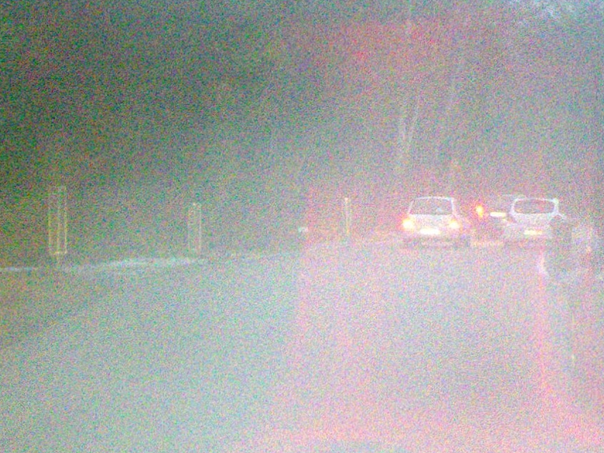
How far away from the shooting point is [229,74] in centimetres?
5743

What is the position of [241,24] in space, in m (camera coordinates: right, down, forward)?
(-1.28, -4.31, 52.48)

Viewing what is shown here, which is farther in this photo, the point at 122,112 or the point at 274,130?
the point at 274,130

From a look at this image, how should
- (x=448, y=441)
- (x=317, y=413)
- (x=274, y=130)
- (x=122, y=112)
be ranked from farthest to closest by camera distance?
(x=274, y=130), (x=122, y=112), (x=317, y=413), (x=448, y=441)

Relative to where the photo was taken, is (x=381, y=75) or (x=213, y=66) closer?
(x=213, y=66)

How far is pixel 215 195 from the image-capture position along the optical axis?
57.5 meters

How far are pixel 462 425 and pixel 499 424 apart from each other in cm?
51

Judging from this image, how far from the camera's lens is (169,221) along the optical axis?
52.9 m

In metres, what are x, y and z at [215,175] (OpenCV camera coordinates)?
(-2.02, -1.17, 57.37)

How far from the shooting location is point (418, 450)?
44.4 feet

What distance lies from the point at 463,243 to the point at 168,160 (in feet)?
47.1

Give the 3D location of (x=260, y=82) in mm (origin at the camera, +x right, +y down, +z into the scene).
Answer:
(-990, -3436, 58866)

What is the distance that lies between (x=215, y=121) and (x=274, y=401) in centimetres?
4099

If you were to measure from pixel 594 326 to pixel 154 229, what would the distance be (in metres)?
31.4

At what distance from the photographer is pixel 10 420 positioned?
48.7ft

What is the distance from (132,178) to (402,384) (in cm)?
3252

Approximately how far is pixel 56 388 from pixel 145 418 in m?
2.23

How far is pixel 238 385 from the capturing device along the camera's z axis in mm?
17657

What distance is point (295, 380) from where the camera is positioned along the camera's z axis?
18.2m

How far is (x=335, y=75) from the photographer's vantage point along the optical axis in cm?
7198

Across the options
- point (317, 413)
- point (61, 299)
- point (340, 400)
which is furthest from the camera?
point (61, 299)

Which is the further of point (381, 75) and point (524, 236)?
point (381, 75)

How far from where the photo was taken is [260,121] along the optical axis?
62.3 metres
